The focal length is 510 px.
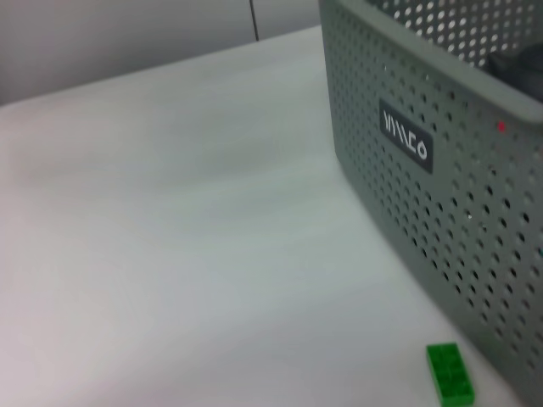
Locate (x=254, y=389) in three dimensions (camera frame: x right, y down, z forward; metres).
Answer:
(-0.012, 0.099, 0.280)

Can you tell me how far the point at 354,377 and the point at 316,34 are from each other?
51.0 cm

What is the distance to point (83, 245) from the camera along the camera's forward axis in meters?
0.40

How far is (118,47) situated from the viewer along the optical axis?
0.69m

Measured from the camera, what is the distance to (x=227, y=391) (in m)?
0.28

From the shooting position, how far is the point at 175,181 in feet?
1.48

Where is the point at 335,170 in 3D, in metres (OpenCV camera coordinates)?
(0.049, -0.030, 0.426)

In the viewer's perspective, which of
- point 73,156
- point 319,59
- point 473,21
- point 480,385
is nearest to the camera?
point 480,385

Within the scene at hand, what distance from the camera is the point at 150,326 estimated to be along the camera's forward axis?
1.067ft

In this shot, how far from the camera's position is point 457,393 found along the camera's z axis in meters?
0.25

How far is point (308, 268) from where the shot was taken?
34.4 cm

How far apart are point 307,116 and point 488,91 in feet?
1.08

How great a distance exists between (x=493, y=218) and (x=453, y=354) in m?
0.09

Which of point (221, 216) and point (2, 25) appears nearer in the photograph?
point (221, 216)

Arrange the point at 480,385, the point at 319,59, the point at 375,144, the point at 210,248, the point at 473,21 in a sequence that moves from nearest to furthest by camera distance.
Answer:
the point at 480,385 → the point at 375,144 → the point at 210,248 → the point at 473,21 → the point at 319,59

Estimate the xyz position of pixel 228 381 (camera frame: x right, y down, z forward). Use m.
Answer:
(-0.026, 0.097, 0.286)

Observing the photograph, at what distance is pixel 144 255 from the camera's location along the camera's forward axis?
0.38 meters

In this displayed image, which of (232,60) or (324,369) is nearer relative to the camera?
(324,369)

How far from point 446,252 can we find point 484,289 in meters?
0.03

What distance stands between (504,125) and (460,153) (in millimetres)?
37

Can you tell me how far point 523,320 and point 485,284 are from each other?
0.02 metres

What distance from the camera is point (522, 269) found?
8.31 inches

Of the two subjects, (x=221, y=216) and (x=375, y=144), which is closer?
(x=375, y=144)
